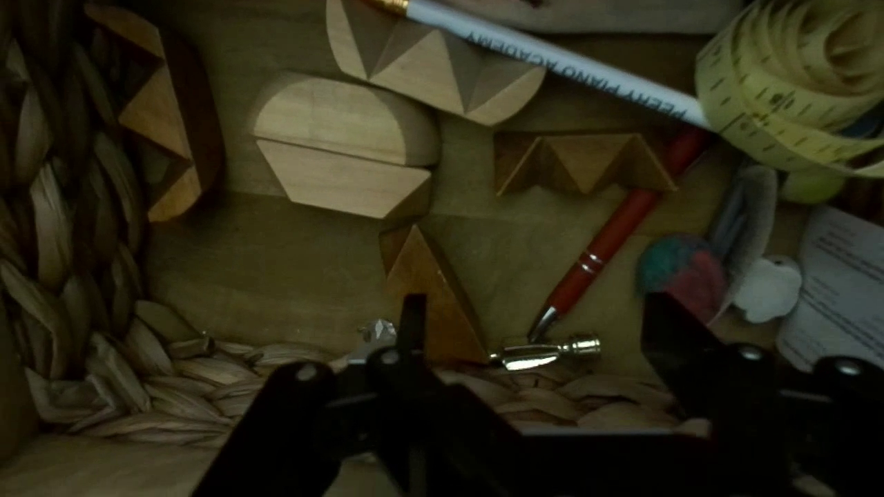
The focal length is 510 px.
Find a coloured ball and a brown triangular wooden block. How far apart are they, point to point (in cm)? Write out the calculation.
Coloured ball: pixel (681, 273), depth ≈ 18.7 cm
Brown triangular wooden block: pixel (438, 297), depth ≈ 19.7 cm
Difference across the image ≈ 9.0 cm
Depth difference = 19.7 − 18.7 = 1.0 cm
Total distance = √(difference across the image² + depth difference²) = √(9.0² + 1.0²) = 9.1 cm
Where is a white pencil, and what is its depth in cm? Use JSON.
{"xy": [552, 62], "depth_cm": 16.7}
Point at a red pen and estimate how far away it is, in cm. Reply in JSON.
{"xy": [601, 255], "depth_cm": 19.9}
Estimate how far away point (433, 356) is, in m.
0.210
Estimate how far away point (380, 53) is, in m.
0.174
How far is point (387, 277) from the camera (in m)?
0.201
